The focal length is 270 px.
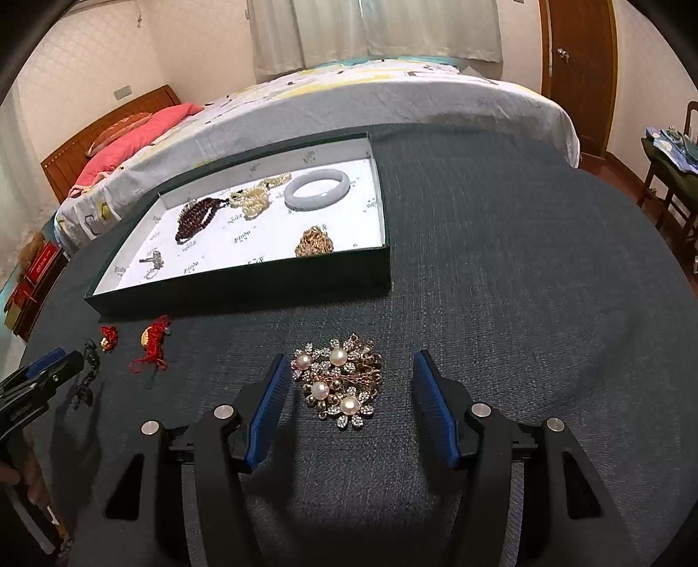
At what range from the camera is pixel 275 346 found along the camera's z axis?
0.16 metres

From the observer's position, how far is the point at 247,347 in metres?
0.16

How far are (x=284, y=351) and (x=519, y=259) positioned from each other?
0.572 ft

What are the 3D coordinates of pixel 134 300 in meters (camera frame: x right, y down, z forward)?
(-0.196, 0.007, 0.181)

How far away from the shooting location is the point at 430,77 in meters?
0.40

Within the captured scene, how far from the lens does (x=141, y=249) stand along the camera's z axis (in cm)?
27.6

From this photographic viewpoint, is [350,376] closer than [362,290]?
Yes

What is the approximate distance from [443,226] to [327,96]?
39.3cm

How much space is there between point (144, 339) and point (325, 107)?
1.564 ft

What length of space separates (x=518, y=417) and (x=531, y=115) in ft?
1.77

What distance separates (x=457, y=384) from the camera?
3.53 inches

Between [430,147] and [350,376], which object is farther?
[430,147]

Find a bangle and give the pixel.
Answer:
(317, 189)

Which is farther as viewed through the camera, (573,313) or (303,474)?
(573,313)

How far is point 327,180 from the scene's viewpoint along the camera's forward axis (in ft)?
0.90

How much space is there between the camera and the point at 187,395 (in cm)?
14.2

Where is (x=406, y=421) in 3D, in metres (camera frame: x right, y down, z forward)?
(0.026, 0.063, 0.118)

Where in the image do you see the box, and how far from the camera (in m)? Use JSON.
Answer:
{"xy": [244, 285], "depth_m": 0.167}

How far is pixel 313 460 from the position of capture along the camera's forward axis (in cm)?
11.1
